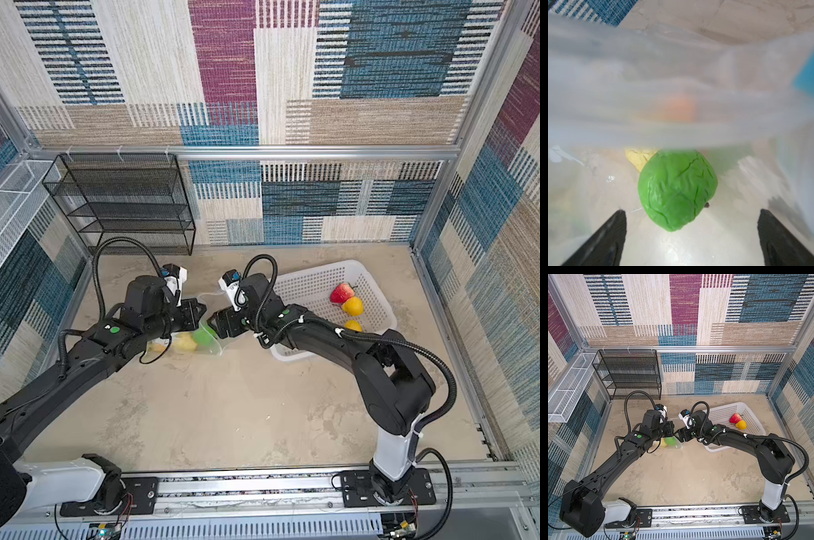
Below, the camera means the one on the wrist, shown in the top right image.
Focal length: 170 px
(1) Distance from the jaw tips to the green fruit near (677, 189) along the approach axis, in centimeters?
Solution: 3.5 centimeters or so.
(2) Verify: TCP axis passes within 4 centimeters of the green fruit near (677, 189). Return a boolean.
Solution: True
